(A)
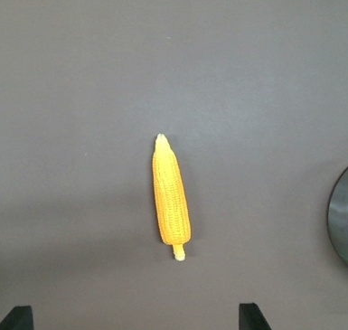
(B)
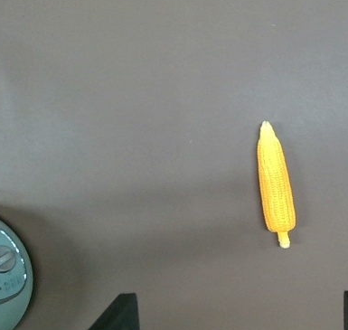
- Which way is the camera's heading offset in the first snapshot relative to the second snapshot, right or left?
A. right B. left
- A
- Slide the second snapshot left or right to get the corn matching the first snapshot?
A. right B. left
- B
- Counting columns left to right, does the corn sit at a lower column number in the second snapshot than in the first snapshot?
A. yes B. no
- B
